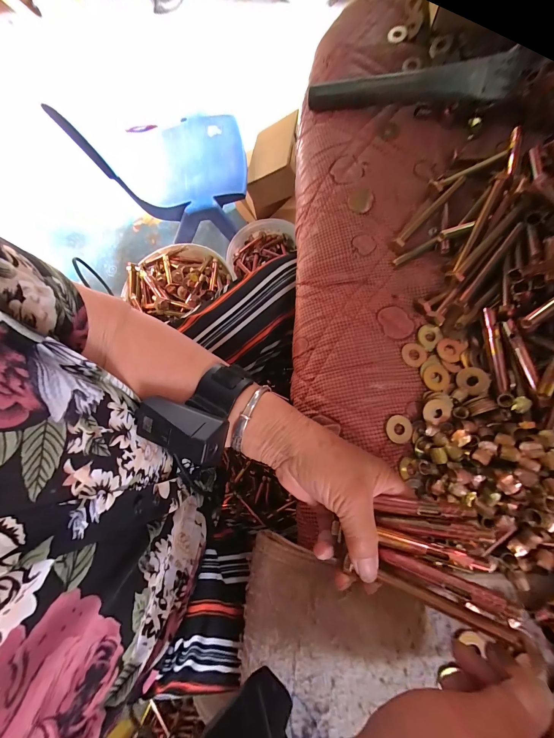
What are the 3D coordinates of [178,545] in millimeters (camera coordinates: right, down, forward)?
(-93, 168, 262)

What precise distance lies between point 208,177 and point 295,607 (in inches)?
30.24

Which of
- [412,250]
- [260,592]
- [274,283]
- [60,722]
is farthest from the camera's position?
[274,283]

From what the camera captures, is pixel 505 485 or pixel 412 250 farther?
pixel 412 250

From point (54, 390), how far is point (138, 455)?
7.5cm

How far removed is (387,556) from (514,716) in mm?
83

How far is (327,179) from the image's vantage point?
12.45 inches

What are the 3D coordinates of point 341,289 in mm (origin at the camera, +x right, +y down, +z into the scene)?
(68, -84, 292)

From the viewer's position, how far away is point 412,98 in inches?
12.94

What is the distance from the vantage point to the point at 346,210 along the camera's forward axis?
305 mm

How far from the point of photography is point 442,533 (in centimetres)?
19.0

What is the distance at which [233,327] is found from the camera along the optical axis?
0.349m

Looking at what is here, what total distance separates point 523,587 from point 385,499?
126 millimetres

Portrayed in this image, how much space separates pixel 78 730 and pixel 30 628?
72 mm

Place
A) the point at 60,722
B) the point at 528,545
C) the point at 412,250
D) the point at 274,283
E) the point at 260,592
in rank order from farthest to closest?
the point at 274,283, the point at 412,250, the point at 260,592, the point at 528,545, the point at 60,722

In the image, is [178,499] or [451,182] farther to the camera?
[451,182]

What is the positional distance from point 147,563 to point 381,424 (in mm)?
221

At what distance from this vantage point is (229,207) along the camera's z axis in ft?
2.828

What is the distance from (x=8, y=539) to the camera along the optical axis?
0.457 ft

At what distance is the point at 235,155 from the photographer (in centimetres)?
63.0

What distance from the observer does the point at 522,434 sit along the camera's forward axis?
0.227 meters

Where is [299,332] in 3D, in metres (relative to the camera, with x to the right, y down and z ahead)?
(0.025, -0.040, 0.301)

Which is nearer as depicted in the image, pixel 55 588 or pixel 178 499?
pixel 55 588
